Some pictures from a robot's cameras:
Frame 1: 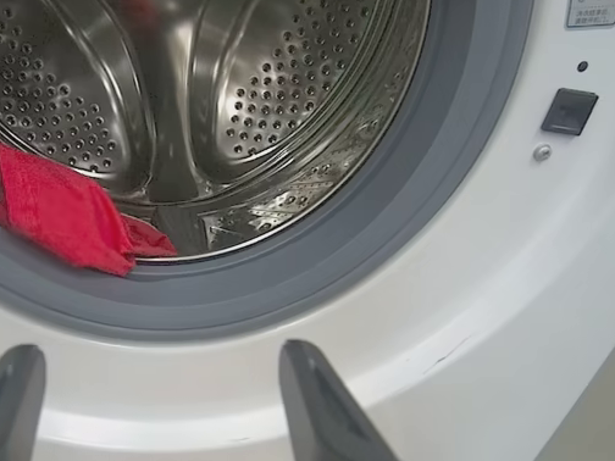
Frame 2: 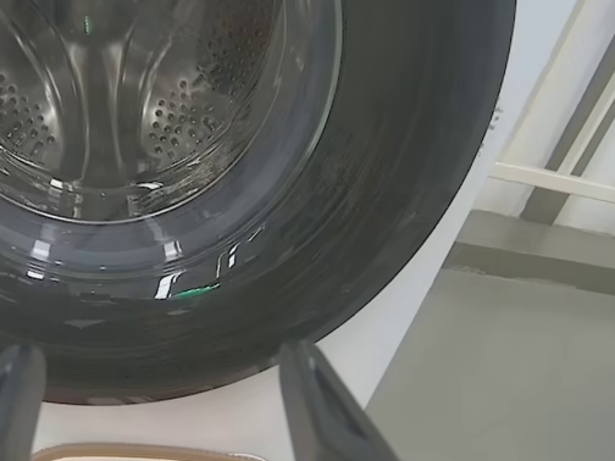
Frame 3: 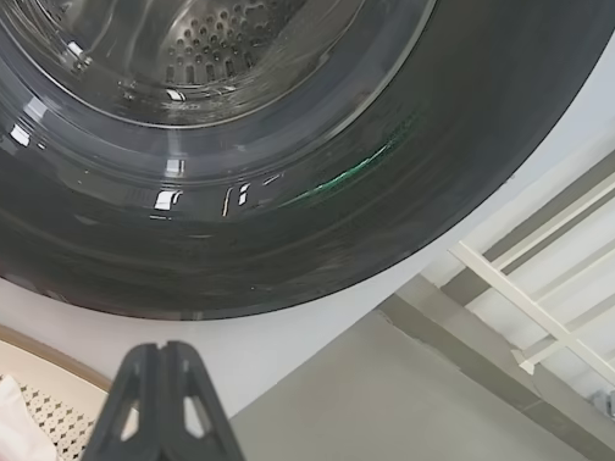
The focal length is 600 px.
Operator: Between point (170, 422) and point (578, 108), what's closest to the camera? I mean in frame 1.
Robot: Point (578, 108).
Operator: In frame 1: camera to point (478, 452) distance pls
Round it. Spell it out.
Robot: Forty-one centimetres.
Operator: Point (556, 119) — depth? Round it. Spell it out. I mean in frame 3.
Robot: Forty-one centimetres.
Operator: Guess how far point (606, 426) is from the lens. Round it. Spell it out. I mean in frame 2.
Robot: One hundred twenty-two centimetres.
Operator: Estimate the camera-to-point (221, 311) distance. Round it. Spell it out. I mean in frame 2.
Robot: Forty-six centimetres.
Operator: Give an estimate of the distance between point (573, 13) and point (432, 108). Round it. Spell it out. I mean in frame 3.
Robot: Nine centimetres.
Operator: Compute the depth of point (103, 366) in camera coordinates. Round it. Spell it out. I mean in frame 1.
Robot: Thirty-six centimetres.
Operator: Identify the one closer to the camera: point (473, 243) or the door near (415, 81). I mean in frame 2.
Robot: The door near (415, 81).
